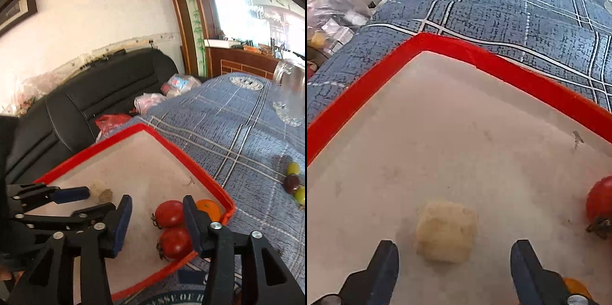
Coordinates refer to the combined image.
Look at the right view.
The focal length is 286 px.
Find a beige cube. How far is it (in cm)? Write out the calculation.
Pixel: (446, 225)
Endpoints: (443, 263), (448, 201)
Size in the image = √((448 - 443)² + (263 - 201)²) = 62 px
Actual size ≈ 2.8 cm
Depth = focal length × actual size / size in the image = 286 × 2.8 / 62 = 12.9 cm
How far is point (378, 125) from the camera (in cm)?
16.0
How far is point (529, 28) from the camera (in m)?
0.224
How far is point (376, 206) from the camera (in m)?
0.139
